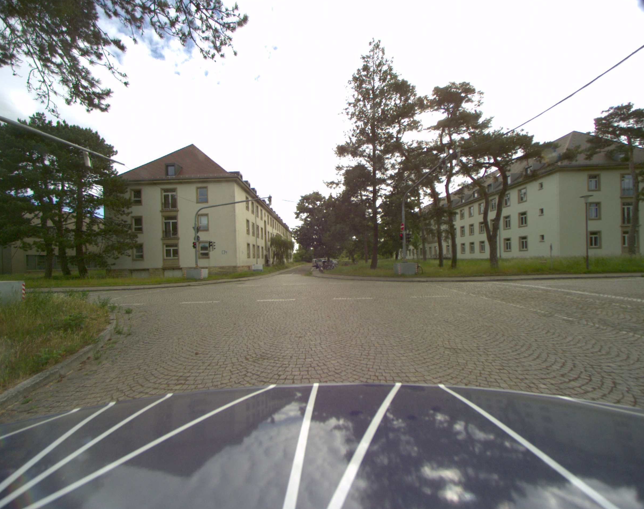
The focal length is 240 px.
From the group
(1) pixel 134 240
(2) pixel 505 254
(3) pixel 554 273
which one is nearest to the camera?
(3) pixel 554 273

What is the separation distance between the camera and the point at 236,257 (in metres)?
30.4

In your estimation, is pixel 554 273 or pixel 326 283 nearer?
pixel 326 283

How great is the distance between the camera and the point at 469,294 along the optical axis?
35.2 feet

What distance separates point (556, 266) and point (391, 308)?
58.4 ft

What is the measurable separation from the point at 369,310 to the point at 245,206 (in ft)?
100

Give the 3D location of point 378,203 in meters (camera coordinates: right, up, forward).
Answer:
(5.81, 5.30, 25.85)

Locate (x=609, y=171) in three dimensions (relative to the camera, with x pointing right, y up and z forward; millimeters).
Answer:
(35094, 10129, 31068)

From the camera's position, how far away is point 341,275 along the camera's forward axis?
73.4ft

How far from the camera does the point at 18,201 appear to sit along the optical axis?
20814 millimetres

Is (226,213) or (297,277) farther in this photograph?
(226,213)

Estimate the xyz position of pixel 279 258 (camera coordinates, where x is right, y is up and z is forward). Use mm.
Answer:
(-8720, -782, 49269)

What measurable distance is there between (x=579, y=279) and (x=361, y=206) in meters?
15.4

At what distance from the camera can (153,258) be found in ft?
99.1

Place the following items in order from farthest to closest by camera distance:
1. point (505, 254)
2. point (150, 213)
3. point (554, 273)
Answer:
point (505, 254), point (150, 213), point (554, 273)

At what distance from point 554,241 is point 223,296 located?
39687 mm

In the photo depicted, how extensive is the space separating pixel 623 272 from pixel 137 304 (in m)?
29.6

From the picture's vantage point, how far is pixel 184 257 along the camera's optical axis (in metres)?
30.2

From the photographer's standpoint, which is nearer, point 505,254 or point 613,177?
point 613,177

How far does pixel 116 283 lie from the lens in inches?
701

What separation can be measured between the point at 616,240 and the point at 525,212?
961 centimetres

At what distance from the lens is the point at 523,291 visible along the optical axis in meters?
10.8

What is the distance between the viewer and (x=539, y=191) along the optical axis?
33.7 meters
